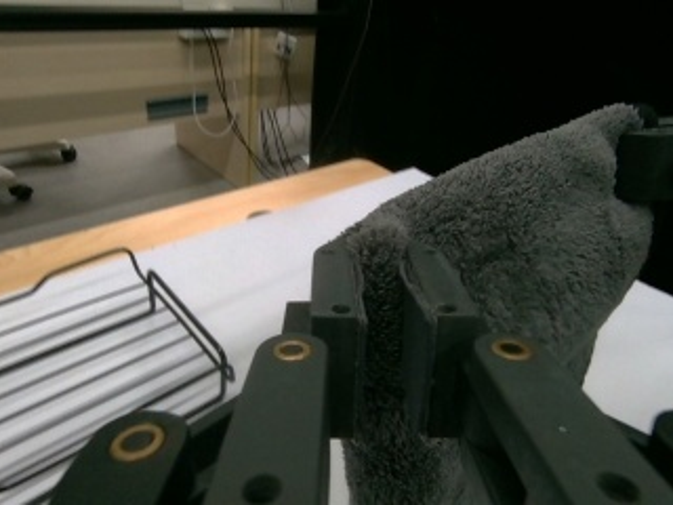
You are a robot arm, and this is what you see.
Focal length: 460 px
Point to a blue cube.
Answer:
I don't see a blue cube.
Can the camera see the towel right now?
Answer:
yes
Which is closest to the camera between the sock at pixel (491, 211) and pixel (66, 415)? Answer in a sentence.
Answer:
I can't see the sock here.
